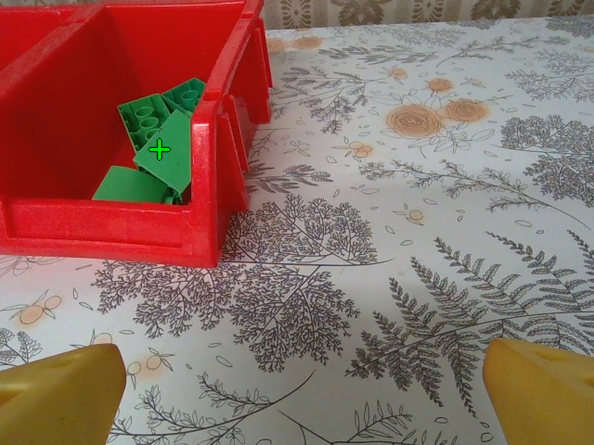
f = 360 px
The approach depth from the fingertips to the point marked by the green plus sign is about 5 inches.
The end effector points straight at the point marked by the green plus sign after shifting 3 inches to the left and 1 inch up.
